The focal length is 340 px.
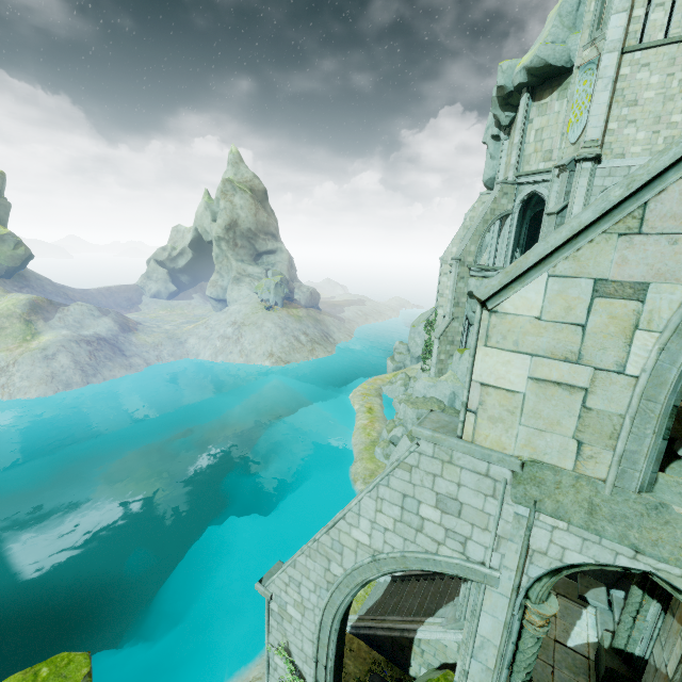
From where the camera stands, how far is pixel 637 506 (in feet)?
13.8

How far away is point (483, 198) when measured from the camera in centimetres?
3123

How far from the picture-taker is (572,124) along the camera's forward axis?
19391 mm

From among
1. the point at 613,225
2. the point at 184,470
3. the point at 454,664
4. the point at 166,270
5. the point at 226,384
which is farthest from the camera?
the point at 166,270

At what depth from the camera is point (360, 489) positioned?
23.0 meters

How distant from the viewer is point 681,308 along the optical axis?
367cm

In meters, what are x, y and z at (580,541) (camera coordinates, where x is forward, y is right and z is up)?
(4.67, 3.27, -2.75)

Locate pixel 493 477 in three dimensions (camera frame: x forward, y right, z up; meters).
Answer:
(5.17, 2.32, -2.08)

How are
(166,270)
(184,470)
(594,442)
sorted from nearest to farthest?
1. (594,442)
2. (184,470)
3. (166,270)

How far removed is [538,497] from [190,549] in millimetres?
24364

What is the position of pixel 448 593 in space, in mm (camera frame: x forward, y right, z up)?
(12492, 3923, -9233)

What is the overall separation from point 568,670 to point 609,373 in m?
10.1

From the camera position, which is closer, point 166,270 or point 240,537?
point 240,537

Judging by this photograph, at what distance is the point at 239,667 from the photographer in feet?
43.3

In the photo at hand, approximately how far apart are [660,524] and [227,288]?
64286 mm

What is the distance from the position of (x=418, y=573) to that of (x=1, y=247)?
69.4 m

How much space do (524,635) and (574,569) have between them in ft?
5.48

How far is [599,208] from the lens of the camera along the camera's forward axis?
3.86 metres

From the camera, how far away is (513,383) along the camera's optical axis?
479 cm

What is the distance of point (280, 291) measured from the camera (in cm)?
5659

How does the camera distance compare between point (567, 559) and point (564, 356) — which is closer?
point (564, 356)

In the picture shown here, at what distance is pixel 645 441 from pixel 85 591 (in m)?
30.1
